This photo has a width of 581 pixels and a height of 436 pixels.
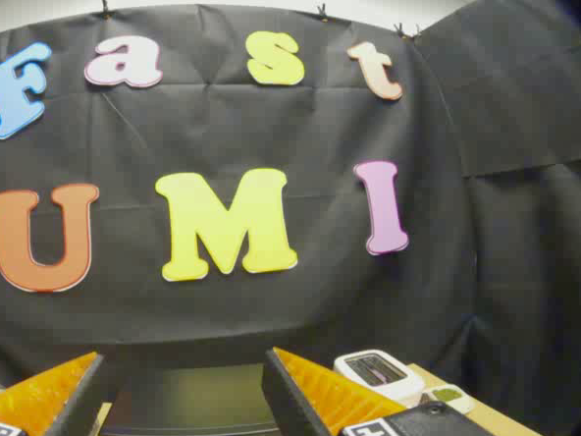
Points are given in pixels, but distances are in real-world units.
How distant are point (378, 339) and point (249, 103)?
2.900 ft

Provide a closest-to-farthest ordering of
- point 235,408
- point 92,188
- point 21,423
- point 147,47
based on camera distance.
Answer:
point 21,423 → point 235,408 → point 92,188 → point 147,47

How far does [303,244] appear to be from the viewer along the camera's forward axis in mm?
836

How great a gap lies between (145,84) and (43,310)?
762 millimetres

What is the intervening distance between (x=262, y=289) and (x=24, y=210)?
65.5 cm

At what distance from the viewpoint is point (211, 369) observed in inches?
20.33

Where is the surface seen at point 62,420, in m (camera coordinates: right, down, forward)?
(-0.064, 0.075, 0.059)

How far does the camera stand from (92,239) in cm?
64.0

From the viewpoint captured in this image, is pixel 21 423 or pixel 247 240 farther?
pixel 247 240

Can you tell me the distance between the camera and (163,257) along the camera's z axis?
700 millimetres

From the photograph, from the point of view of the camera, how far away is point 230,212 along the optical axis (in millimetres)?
786

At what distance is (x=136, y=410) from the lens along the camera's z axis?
340 mm

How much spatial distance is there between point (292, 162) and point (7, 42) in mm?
1109

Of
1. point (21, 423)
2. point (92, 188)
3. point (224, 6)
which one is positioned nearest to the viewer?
point (21, 423)

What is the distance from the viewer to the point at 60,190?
627 millimetres

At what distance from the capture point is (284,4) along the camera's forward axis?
1001mm

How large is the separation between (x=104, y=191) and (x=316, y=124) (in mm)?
651

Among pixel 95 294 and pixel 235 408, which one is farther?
pixel 95 294

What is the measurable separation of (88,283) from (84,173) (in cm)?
32.3

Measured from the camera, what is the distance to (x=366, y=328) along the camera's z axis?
87.0cm

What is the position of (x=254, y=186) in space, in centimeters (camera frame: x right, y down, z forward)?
(-9.2, -9.6, 82.7)

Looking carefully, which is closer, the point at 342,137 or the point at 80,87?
the point at 80,87

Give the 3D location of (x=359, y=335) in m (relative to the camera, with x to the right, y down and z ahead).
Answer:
(0.227, 0.380, 0.859)
